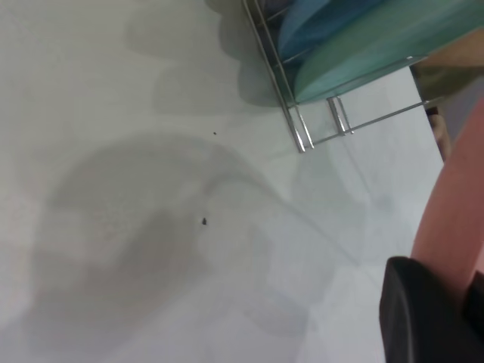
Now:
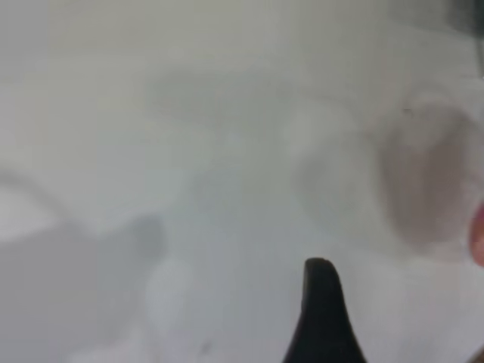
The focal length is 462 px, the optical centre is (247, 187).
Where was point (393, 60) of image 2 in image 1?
[173, 148]
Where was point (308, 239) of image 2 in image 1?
out of view
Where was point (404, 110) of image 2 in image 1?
[203, 210]
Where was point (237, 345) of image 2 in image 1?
out of view
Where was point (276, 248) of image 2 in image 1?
out of view
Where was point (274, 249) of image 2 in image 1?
out of view
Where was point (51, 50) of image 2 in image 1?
out of view
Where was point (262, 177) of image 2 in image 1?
out of view
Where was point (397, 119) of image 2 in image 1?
[195, 225]
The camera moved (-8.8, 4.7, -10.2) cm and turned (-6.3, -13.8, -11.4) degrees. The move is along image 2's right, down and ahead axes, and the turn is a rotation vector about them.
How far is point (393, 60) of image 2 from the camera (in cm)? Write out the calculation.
Match in image 1: (173, 148)
Lens distortion: small
With the camera's turn undone = (173, 148) rotated by (6.3, 13.8, 11.4) degrees = (298, 94)
Parallax in x = 298 - 393 = -95 px
Pixels from centre = 298 - 247 = 51 px
Depth = (focal length * move right - pixels from centre * move ahead) / parallax = (462 * (-8.8) - 51 * (-10.2)) / (-95) = (-4065.6 - (-520.2)) / (-95) = -3545.4 / (-95) = 37.3 cm
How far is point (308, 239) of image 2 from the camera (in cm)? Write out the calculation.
Match in image 1: out of view, so can't triangulate
Depth by eye: about 31.9 cm
